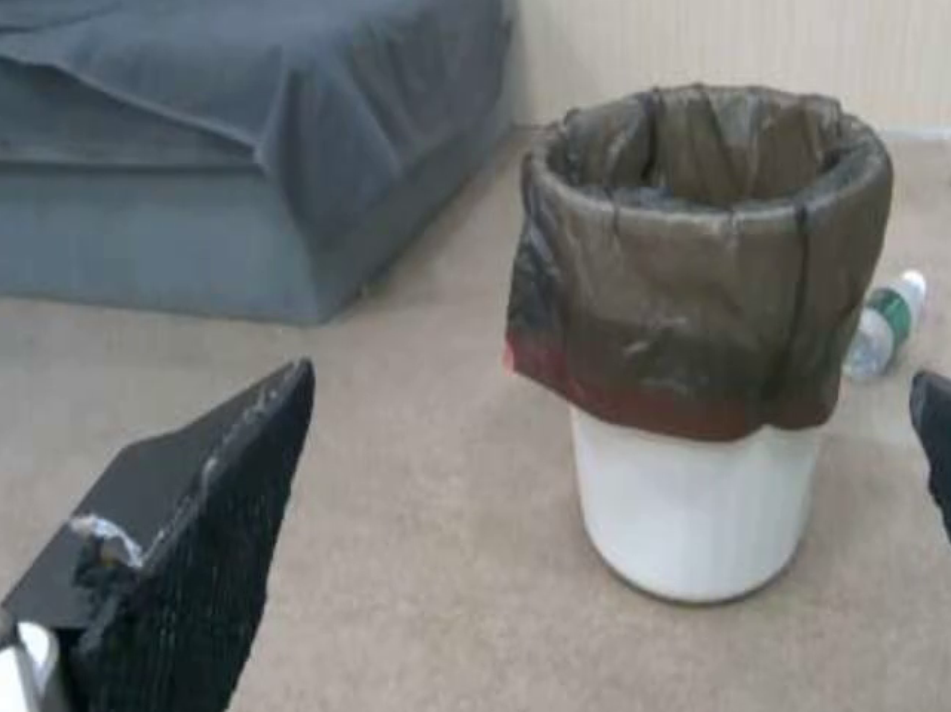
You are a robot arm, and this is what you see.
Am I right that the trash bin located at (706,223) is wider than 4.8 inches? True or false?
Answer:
true
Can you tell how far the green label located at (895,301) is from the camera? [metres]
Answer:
Somewhere near 0.795 metres.
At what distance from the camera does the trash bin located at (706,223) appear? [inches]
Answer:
The camera is 17.1 inches from the trash bin located at (706,223).
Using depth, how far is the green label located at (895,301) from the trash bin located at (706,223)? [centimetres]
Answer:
They're about 46.8 centimetres apart.
